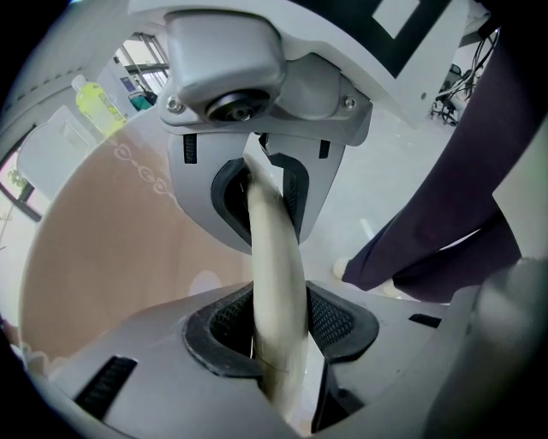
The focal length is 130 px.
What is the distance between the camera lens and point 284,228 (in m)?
0.08

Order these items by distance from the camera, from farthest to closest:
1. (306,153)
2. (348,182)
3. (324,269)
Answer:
1. (348,182)
2. (324,269)
3. (306,153)

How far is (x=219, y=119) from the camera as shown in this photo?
55mm

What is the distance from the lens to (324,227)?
0.79 meters

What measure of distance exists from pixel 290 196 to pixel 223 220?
6.4 cm

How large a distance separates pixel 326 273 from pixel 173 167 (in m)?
0.75

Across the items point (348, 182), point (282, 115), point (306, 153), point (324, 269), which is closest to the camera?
point (282, 115)

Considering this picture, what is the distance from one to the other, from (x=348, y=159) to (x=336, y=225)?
25.66 inches

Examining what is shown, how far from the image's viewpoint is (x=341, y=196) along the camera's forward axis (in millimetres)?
850

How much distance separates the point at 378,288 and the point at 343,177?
0.79 metres

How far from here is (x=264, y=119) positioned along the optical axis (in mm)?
65

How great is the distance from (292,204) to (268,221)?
0.146ft

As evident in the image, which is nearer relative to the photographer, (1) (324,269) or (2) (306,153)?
(2) (306,153)

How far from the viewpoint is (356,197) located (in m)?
0.81

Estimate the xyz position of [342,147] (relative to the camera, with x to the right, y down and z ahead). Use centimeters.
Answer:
(5.2, -5.8, 9.1)

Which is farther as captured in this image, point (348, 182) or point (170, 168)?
point (348, 182)

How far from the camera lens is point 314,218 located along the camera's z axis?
0.12 meters

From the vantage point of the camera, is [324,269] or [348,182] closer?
[324,269]

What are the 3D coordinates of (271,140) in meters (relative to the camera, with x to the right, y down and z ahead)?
(-0.004, -0.053, 0.079)

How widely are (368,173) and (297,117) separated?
3.657ft

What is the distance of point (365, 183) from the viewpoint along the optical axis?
84.0 centimetres

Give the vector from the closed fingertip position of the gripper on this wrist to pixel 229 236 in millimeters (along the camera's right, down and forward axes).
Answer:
(-53, -37, 9)

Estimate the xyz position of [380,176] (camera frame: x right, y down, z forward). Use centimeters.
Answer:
(80.7, -33.3, 83.2)

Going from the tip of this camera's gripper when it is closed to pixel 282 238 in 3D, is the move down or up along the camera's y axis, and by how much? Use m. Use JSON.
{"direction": "up", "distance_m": 0.042}

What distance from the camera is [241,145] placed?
0.08 meters

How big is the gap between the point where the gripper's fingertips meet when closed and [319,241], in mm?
695

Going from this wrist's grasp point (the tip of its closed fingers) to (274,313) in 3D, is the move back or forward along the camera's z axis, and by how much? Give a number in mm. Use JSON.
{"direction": "back", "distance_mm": 57}
